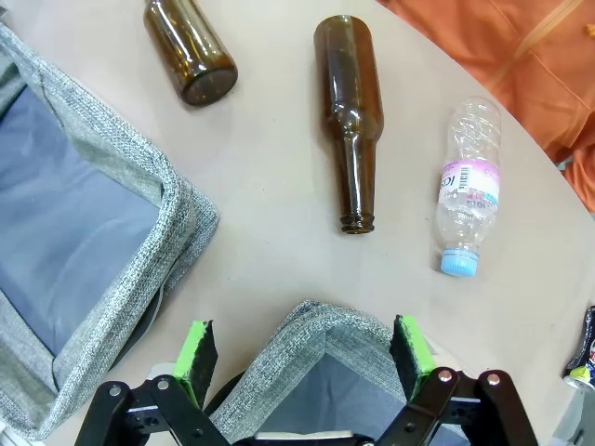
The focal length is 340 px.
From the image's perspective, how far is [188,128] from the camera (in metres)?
0.272

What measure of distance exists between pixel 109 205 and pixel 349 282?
211 millimetres

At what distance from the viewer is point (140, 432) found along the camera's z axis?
8.5 cm

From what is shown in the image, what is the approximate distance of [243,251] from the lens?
264 millimetres

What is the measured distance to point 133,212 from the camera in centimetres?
25.1

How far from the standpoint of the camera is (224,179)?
0.886 feet

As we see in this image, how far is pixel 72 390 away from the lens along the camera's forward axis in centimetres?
14.8

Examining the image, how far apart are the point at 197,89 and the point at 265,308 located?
18.6cm

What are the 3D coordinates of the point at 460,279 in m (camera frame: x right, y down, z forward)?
(0.154, 0.047, 0.289)

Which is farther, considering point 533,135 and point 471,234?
point 533,135

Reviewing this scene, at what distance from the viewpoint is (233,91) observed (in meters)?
0.283

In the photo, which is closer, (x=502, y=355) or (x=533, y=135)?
(x=502, y=355)

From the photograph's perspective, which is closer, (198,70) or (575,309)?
(198,70)

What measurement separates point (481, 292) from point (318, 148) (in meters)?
0.210

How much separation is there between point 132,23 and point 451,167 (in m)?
0.355

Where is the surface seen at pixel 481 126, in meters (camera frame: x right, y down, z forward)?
(0.169, -0.095, 0.266)

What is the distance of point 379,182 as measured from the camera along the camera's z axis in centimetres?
29.0
